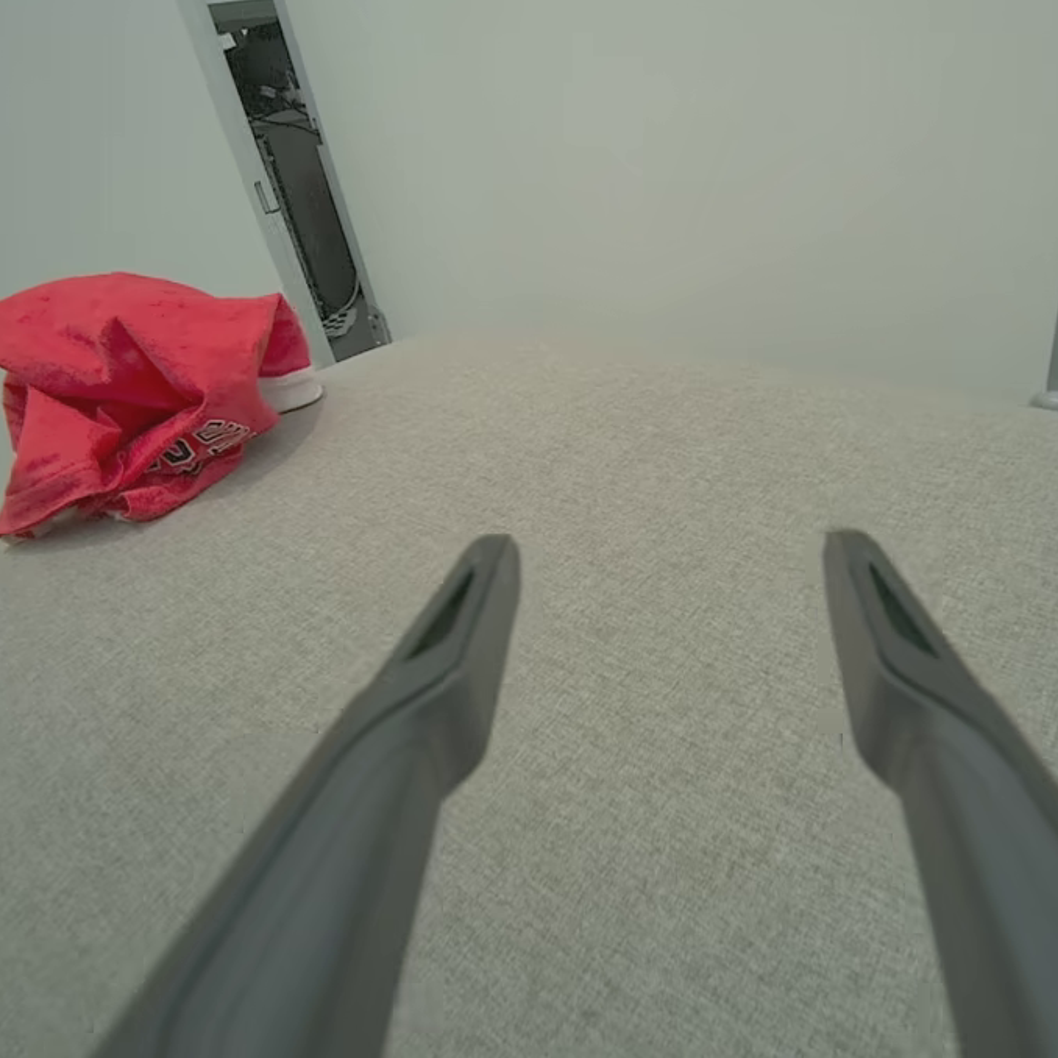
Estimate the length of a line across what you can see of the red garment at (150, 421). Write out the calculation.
Actual size ≈ 13.6 cm
Edges: (137, 274), (159, 515)
Apparent size = √((159 − 137)² + (515 − 274)²) = 242 px
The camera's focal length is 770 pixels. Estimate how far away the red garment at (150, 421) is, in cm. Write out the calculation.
Depth = focal length × actual size ÷ apparent size = 770 × 13.6 ÷ 242 = 43.3 cm
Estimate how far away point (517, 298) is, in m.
1.044
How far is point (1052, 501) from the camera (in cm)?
31.5
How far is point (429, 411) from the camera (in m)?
0.482
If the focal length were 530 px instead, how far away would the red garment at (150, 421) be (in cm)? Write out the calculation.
Depth = focal length × actual size ÷ apparent size = 530 × 13.6 ÷ 242 = 29.8 cm
